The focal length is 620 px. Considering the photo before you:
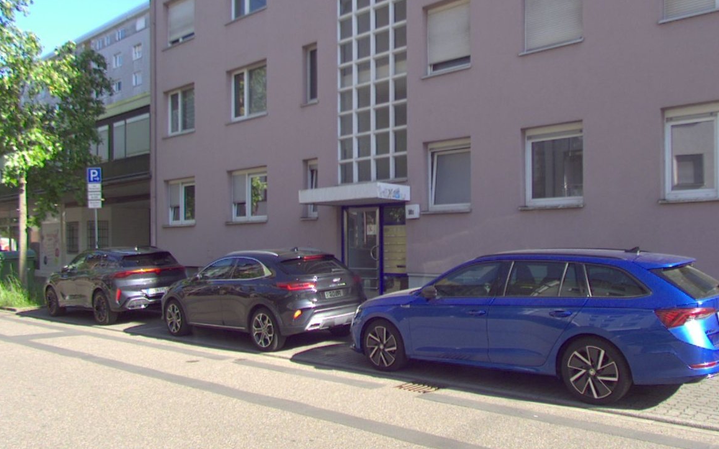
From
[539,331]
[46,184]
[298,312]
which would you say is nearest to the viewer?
[539,331]

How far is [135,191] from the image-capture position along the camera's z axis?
22.8 meters

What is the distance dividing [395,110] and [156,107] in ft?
32.2

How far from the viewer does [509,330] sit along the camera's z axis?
258 inches

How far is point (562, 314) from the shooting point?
20.3ft

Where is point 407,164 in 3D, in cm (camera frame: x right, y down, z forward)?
(104, -126, 1347)

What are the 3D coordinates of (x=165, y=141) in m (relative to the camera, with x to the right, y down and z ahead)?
(-6.12, -2.55, 19.66)

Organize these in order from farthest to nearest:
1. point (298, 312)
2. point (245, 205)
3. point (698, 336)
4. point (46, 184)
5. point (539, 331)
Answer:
1. point (46, 184)
2. point (245, 205)
3. point (298, 312)
4. point (539, 331)
5. point (698, 336)

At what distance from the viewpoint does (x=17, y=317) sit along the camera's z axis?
15669 millimetres

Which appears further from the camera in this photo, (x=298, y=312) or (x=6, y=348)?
(x=6, y=348)

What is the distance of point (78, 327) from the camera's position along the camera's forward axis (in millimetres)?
13298

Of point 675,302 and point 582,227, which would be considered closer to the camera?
point 675,302

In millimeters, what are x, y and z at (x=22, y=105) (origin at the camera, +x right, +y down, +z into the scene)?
(-9448, -3254, 17584)

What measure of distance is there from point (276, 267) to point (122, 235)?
70.9ft

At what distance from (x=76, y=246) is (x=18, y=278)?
9172 mm

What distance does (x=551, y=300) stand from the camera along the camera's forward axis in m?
6.26

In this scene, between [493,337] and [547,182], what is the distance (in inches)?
284

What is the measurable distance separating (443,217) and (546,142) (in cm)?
245

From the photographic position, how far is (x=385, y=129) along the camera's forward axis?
13.6 meters

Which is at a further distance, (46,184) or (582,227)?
(46,184)

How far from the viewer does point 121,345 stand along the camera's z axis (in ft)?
33.7

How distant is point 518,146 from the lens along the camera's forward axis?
11.3 metres

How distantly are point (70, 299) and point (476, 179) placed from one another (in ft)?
30.4
